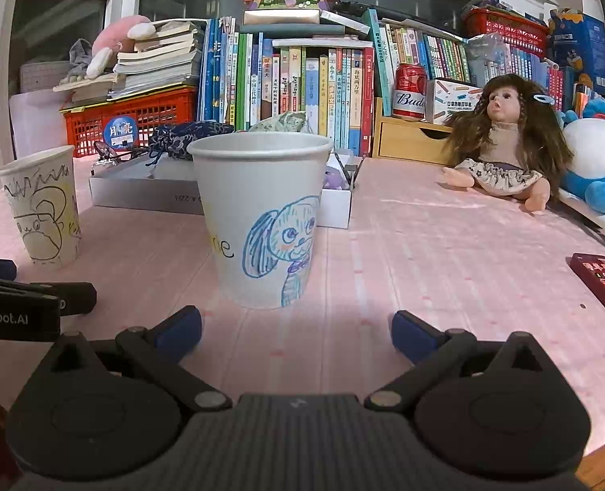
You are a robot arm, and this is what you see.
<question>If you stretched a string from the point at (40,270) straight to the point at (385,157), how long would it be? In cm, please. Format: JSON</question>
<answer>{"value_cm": 59.0}</answer>
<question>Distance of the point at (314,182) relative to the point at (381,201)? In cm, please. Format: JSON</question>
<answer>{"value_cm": 21.6}</answer>
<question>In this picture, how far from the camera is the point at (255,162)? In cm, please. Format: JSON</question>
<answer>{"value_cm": 12.4}</answer>
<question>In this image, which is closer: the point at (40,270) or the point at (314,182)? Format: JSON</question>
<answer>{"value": "point at (314,182)"}</answer>
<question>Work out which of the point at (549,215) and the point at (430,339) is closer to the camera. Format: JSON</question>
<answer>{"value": "point at (430,339)"}</answer>
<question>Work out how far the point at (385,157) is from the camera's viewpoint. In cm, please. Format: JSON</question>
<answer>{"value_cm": 57.8}</answer>
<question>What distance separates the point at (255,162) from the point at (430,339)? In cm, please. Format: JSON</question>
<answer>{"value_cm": 9.9}</answer>
